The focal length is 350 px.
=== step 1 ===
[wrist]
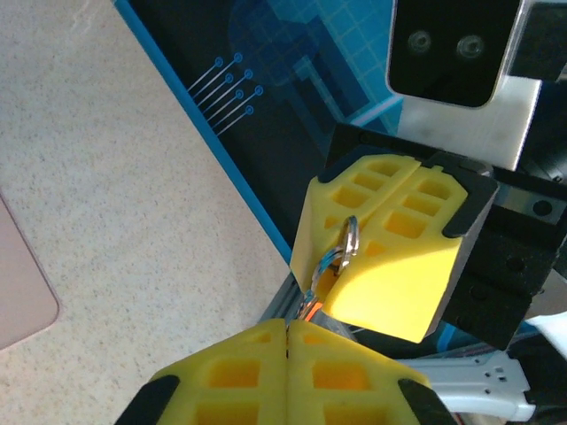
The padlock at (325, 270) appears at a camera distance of 9.0 cm.
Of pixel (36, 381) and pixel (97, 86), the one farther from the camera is pixel (97, 86).
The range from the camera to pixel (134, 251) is 44.7 cm.
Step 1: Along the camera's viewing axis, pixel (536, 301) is 21.2 cm out.
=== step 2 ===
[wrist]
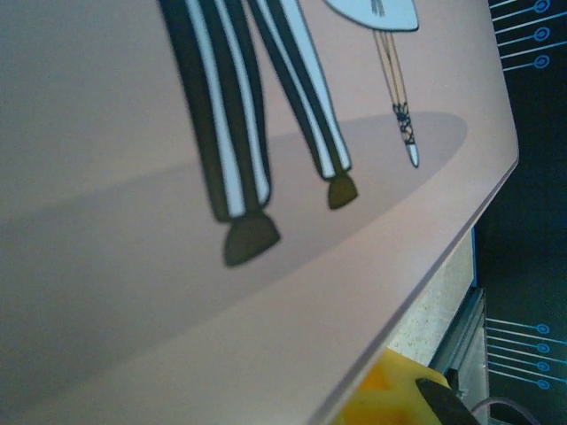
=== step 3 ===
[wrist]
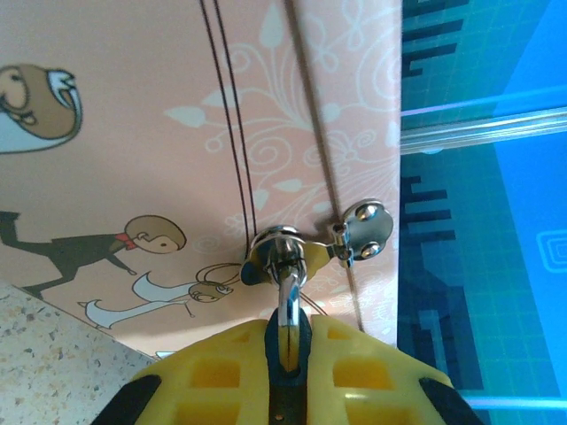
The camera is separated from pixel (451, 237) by 67.1 cm.
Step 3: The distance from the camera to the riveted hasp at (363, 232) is 8.3 cm.
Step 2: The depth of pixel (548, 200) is 52.3 cm.
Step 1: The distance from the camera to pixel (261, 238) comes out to 68.8 cm.
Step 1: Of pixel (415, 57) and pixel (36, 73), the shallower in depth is pixel (415, 57).
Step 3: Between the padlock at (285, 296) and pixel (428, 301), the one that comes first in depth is the padlock at (285, 296).
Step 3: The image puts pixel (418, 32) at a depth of 49.6 cm.
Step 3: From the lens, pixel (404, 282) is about 66.5 cm away.
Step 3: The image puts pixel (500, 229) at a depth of 65.4 cm.
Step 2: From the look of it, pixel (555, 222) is 52.6 cm from the camera.
